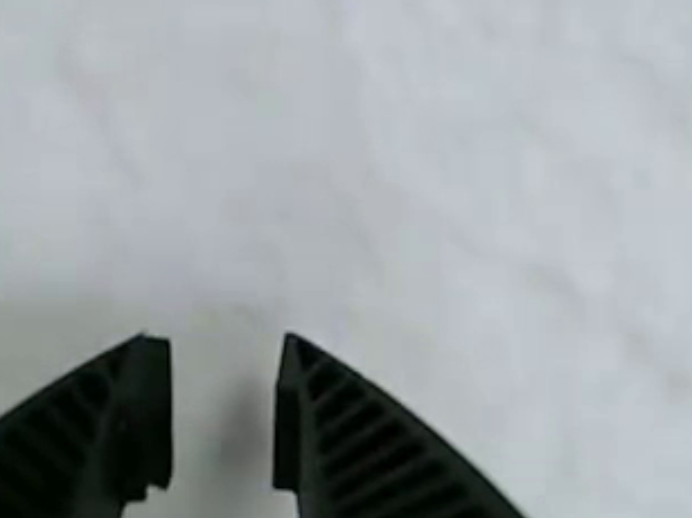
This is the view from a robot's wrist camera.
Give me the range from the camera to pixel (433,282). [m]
It's 0.134 m away.

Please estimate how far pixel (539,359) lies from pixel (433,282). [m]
Best guess: 0.016 m.

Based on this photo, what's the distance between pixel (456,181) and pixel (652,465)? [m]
I'd say 0.042 m.

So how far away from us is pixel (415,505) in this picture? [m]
It's about 0.101 m away.

